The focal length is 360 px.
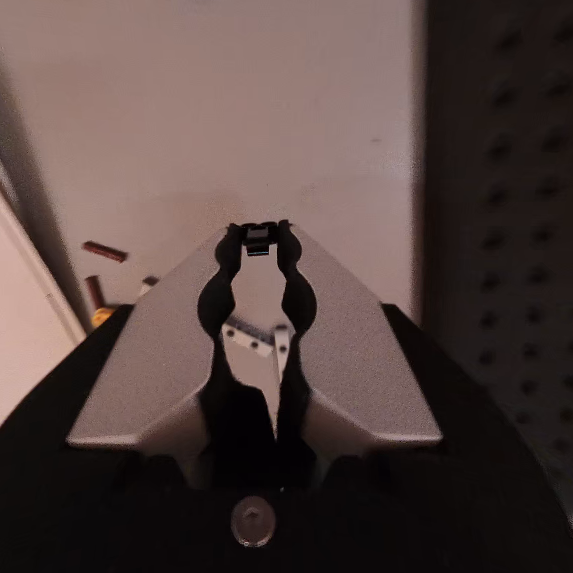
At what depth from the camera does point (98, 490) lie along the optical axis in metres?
0.056

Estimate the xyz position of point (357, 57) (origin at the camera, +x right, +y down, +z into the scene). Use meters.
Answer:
(0.033, -0.111, 0.170)

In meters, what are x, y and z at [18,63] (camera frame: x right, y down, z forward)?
(-0.134, -0.112, 0.164)

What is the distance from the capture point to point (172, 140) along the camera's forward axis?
0.180 m

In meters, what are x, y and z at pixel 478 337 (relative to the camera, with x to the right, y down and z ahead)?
(0.100, 0.026, 0.200)

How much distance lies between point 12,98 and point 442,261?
23.7cm

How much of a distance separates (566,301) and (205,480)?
0.194 metres

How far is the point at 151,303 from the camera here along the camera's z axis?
0.094 metres

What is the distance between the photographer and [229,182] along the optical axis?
0.618 ft

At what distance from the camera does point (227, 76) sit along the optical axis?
0.171 m

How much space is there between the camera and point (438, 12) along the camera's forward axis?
0.158 m

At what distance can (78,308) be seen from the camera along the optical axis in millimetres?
211

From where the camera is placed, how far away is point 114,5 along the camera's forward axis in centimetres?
15.8

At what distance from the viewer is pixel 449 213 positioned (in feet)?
0.599
